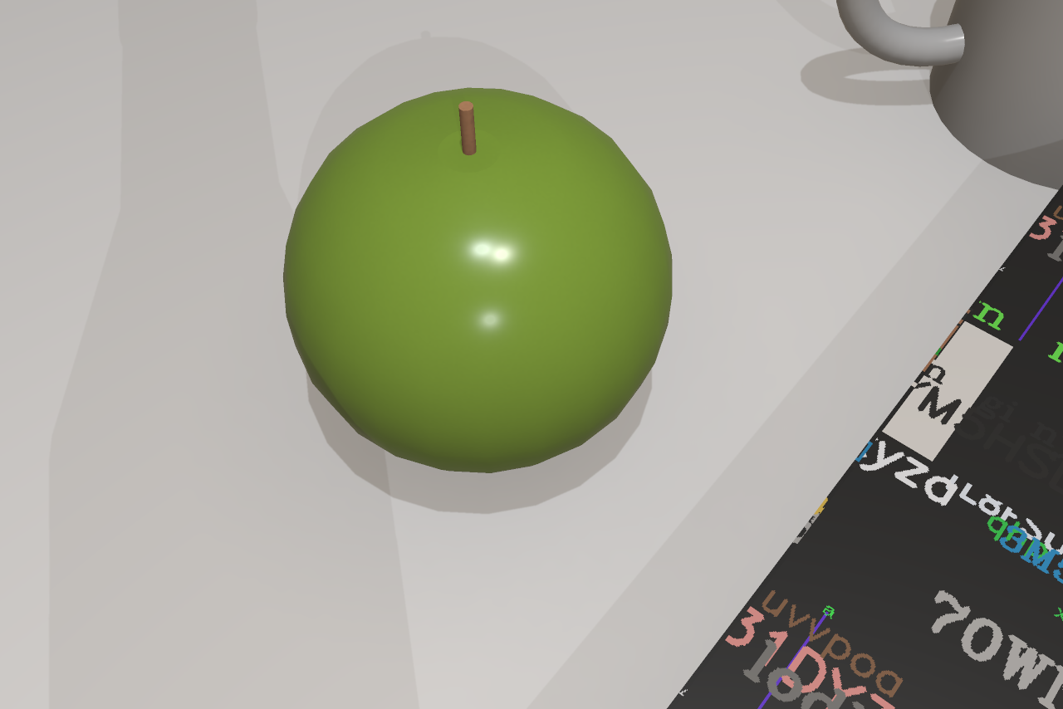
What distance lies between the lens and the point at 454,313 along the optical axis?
18.7 cm

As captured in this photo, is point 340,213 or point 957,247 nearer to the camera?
point 340,213

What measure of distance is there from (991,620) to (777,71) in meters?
0.179

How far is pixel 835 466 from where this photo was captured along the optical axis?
23.9 cm

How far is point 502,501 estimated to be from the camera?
23.5 cm

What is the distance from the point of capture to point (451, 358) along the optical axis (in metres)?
0.189

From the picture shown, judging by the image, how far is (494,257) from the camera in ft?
0.614

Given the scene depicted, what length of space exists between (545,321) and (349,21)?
0.599 feet

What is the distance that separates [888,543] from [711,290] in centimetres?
8.7

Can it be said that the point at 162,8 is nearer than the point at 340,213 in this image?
No

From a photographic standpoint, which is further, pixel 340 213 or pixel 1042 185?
pixel 1042 185

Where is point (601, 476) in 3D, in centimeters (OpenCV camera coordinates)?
(1.5, 2.6, 23.9)

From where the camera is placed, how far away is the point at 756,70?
0.318 m

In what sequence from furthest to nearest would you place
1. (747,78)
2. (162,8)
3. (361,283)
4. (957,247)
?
1. (162,8)
2. (747,78)
3. (957,247)
4. (361,283)

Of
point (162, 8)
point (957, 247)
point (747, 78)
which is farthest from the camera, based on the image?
point (162, 8)

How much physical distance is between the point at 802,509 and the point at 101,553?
0.483 ft

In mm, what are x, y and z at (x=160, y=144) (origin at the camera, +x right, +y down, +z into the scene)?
(-102, -58, 303)

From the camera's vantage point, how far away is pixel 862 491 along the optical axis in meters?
0.208

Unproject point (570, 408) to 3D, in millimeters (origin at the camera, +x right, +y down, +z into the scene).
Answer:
(7, 10, 200)

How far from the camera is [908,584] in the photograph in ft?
0.644

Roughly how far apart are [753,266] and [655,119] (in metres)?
0.058

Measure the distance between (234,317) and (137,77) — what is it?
9.9cm

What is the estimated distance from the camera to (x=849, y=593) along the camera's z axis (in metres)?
0.195
